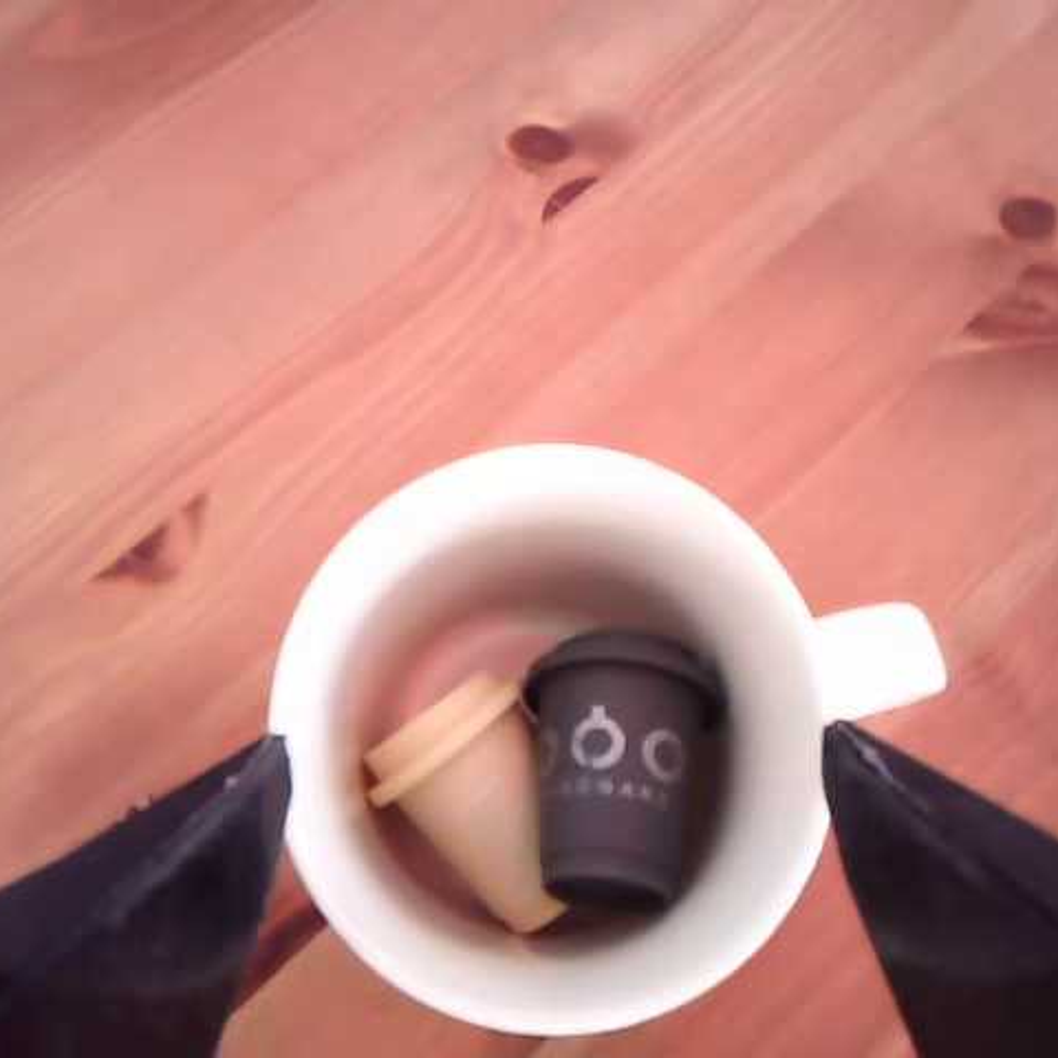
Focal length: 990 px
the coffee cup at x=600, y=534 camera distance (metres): 0.162
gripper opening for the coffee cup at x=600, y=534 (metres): 0.081
